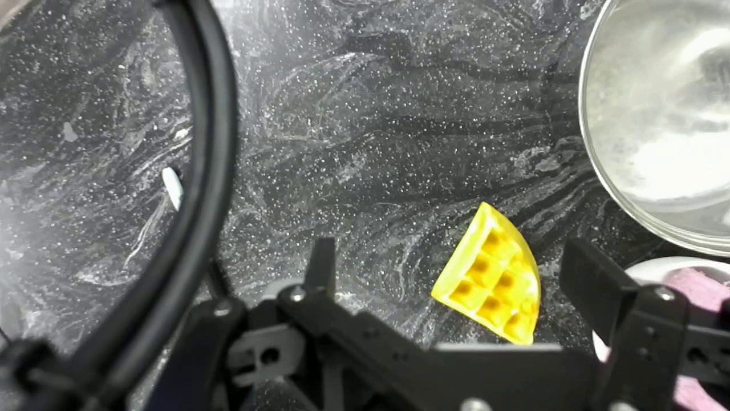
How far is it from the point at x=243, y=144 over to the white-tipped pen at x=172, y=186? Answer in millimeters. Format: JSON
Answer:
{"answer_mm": 69}
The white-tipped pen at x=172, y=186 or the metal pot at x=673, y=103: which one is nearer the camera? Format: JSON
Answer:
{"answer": "metal pot"}
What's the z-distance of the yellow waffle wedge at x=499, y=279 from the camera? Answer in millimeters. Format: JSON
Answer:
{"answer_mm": 304}
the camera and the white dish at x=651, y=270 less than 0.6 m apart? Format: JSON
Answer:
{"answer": true}
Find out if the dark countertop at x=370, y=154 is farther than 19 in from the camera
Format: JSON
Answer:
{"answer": false}
